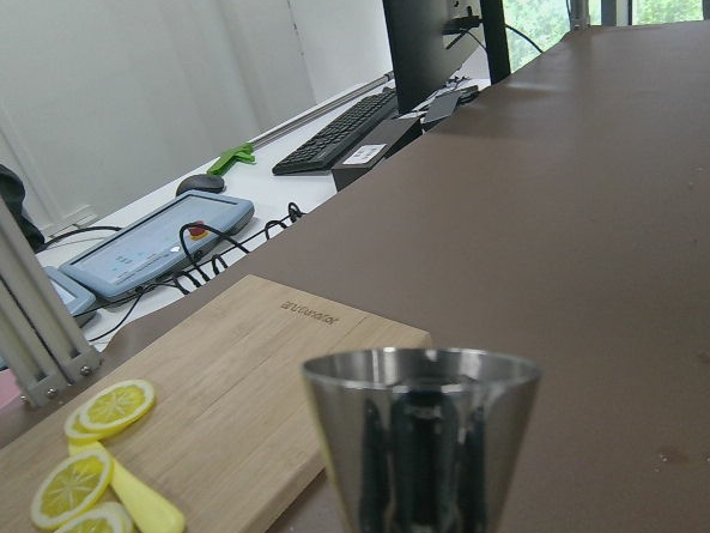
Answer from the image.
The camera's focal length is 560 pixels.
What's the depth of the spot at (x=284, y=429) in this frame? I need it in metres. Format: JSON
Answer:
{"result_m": 0.389}
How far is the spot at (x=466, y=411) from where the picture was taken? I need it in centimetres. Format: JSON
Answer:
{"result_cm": 15.0}
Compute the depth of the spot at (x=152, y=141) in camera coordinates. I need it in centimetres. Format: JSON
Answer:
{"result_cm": 264.3}
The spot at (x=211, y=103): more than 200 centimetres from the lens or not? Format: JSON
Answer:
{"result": true}
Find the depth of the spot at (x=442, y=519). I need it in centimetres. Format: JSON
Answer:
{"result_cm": 15.2}
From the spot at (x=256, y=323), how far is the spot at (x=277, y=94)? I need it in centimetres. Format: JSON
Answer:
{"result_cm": 213.3}
